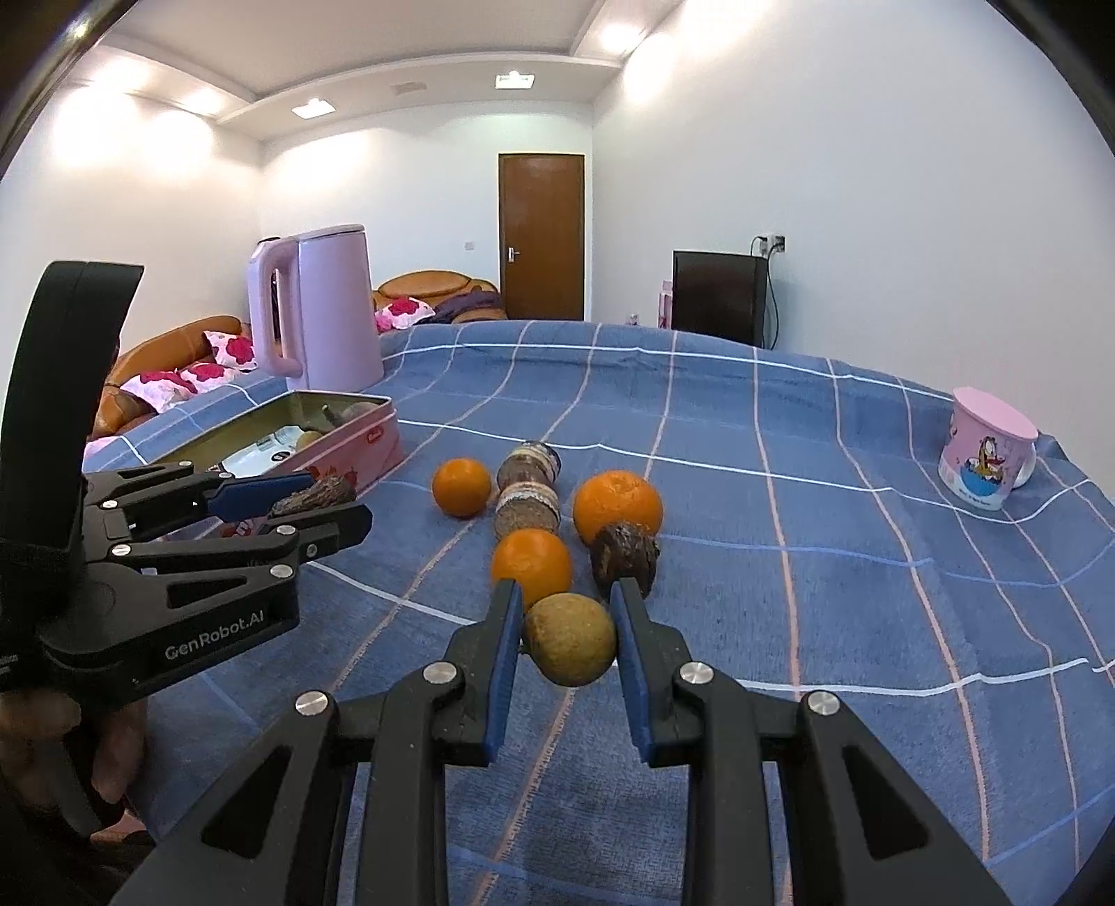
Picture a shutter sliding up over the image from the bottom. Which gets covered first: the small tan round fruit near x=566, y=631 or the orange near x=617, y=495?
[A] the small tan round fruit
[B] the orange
A

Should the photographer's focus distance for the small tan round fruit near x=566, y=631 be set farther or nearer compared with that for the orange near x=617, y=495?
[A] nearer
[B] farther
A

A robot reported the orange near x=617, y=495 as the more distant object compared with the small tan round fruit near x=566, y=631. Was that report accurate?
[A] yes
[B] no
A

